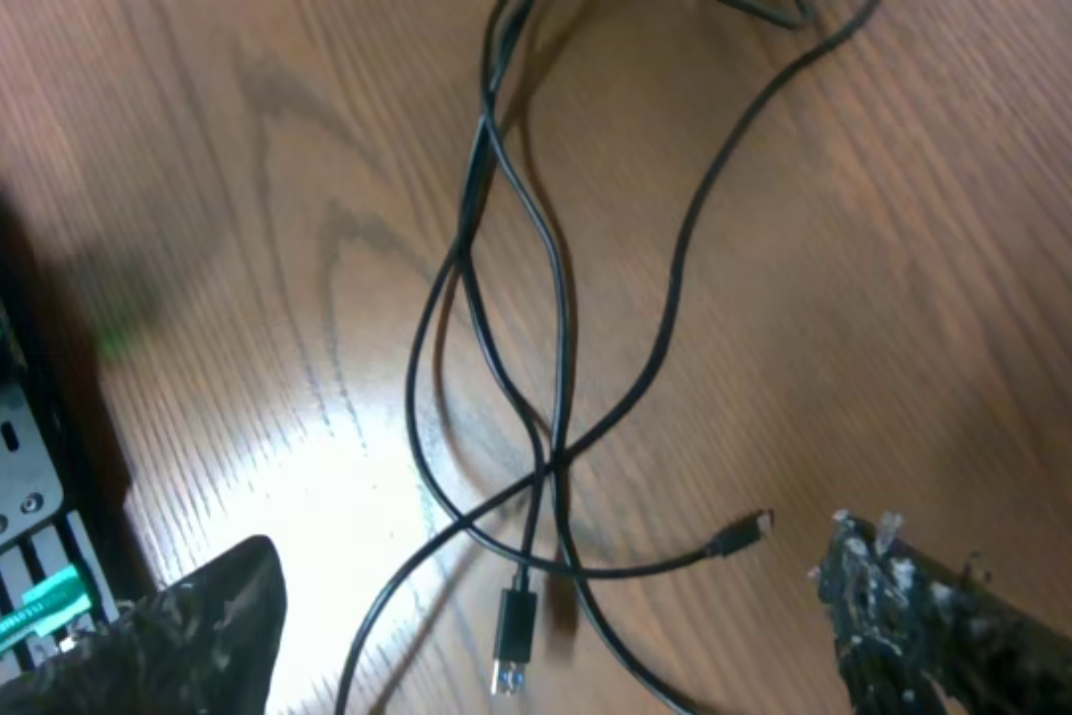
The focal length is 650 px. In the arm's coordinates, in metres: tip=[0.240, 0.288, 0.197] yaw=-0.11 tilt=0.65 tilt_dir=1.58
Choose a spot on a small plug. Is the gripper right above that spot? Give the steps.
Small plug: pixel (743, 535)
Where the gripper would land: (577, 527)
Error right in the image ≈ 0.075 m
Error up in the image ≈ -0.003 m
Image right, in the arm's axes = (cos(yaw), sin(yaw)) = (cos(-0.11), sin(-0.11)) = (0.994, -0.110)
Image up, in the arm's axes = (-sin(yaw), cos(yaw)) = (0.110, 0.994)
Move = error right × image right + error up × image up = 0.075 × (0.994, -0.110) + (-0.003) × (0.110, 0.994) = (0.074, -0.011) m
Target = tip + move = (0.240, 0.288) + (0.074, -0.011) = (0.314, 0.277) m
Length of the move = √(0.074² + (-0.011)²) = 0.075 m
Lined up (within 0.02 m)? 0.075 ≥ 0.02, so no
